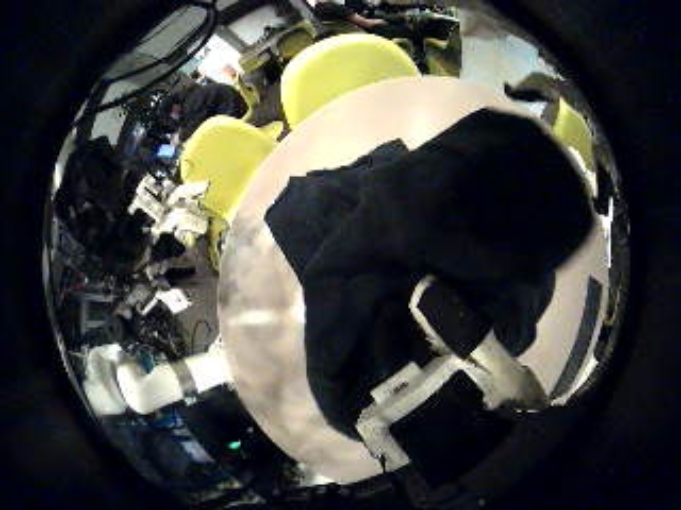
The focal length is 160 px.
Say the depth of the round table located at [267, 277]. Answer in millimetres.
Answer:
235 millimetres, roughly.
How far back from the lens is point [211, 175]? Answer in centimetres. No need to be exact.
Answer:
I'd estimate 60 centimetres.
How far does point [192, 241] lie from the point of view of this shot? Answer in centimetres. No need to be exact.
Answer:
100 centimetres, roughly.
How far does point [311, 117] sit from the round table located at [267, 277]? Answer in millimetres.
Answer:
roughly 305 millimetres
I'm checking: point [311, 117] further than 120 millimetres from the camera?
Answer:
yes
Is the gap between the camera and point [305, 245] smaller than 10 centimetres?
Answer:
no
